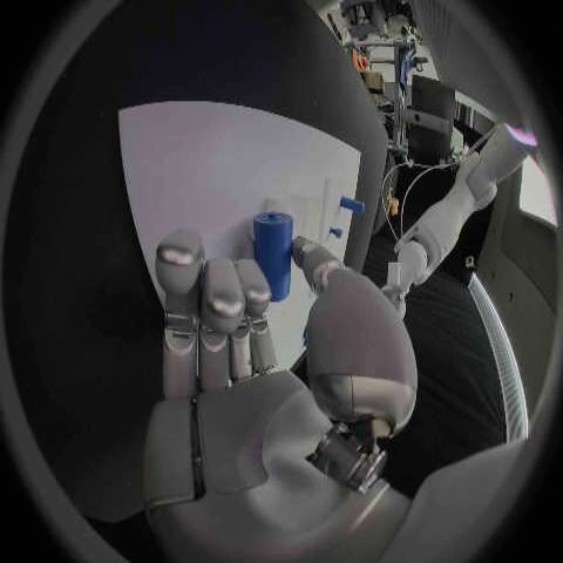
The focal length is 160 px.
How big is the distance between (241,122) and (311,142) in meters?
0.099

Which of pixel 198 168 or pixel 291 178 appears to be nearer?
pixel 198 168

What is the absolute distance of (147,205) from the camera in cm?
7.4

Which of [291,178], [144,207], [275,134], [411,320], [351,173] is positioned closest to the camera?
[144,207]

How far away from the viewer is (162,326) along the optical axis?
0.107 m

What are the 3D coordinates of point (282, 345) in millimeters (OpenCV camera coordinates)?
(9, 95, 279)

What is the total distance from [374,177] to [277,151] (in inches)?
18.36

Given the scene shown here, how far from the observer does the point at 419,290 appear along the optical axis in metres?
1.416

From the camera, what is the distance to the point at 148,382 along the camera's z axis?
107mm

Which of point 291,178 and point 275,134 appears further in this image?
point 291,178

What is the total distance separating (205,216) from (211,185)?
0.019 meters

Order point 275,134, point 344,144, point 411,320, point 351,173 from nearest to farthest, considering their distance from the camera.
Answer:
point 275,134 < point 344,144 < point 351,173 < point 411,320

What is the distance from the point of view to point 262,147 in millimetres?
120

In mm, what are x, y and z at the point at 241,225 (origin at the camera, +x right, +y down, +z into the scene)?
(-32, -39, 133)

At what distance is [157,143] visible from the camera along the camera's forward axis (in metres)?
0.065

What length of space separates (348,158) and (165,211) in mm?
299

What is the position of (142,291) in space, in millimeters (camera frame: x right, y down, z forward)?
(-96, 6, 88)

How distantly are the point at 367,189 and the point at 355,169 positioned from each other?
15.5cm

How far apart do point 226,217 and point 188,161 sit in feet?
0.155

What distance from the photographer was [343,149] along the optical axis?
21.8 cm

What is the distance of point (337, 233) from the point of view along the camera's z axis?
0.249 metres

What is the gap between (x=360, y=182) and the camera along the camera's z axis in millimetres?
331

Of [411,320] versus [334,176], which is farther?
[411,320]
